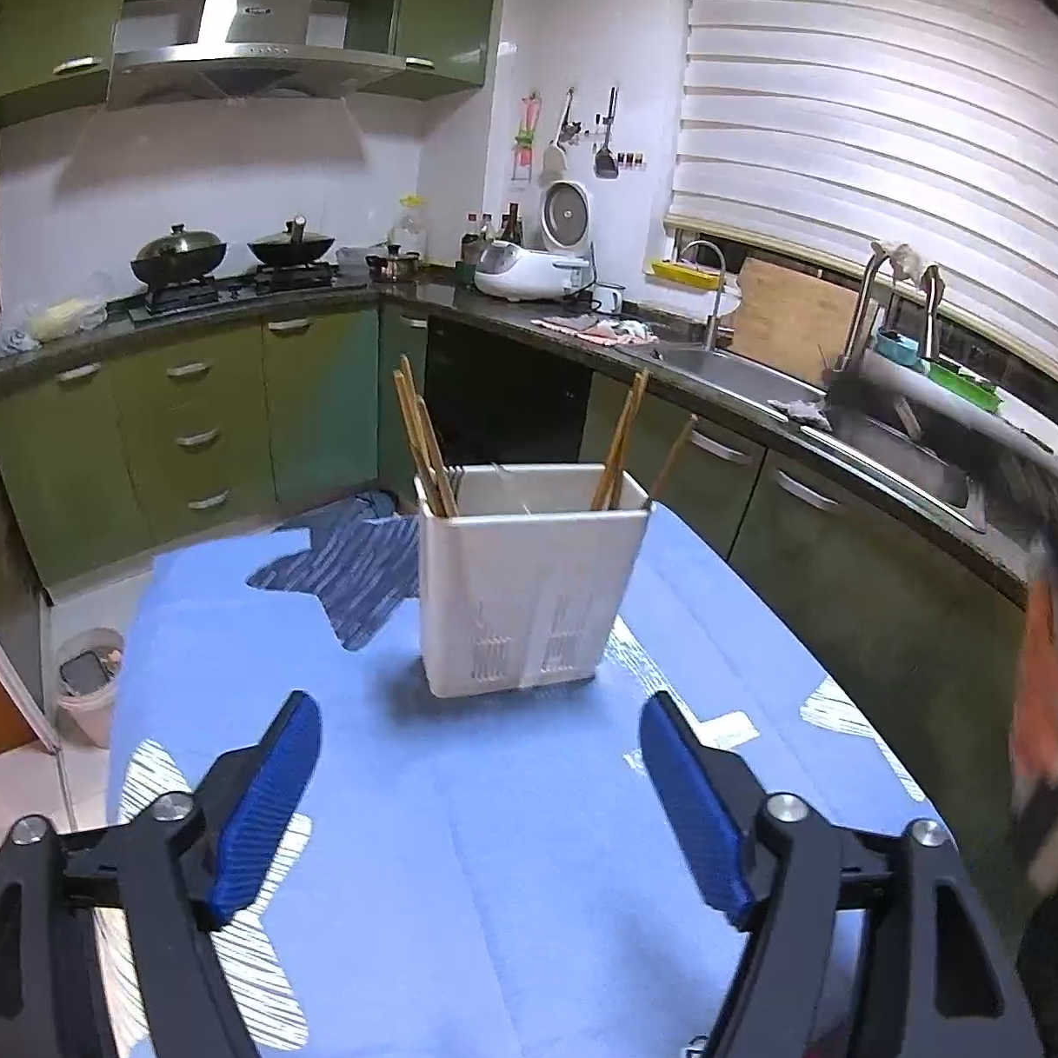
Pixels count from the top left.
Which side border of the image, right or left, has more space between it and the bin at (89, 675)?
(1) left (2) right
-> 2
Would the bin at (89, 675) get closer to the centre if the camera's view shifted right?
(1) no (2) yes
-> 1
